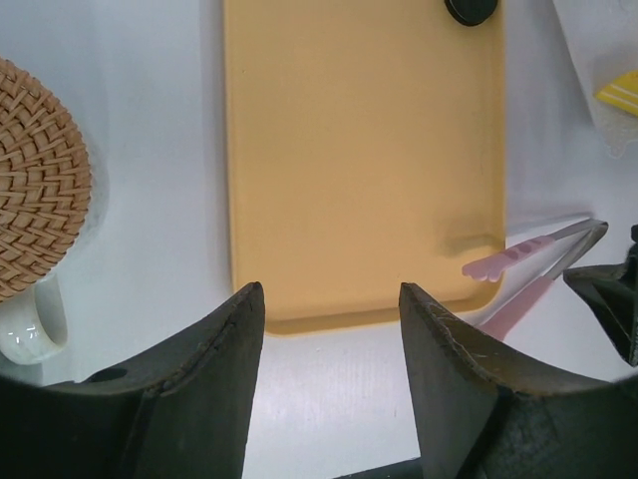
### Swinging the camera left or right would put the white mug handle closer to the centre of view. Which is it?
left

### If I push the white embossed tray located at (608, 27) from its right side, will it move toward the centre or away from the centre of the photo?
toward the centre

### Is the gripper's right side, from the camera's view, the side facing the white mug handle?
no

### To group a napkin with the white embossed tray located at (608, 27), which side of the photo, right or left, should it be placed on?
right

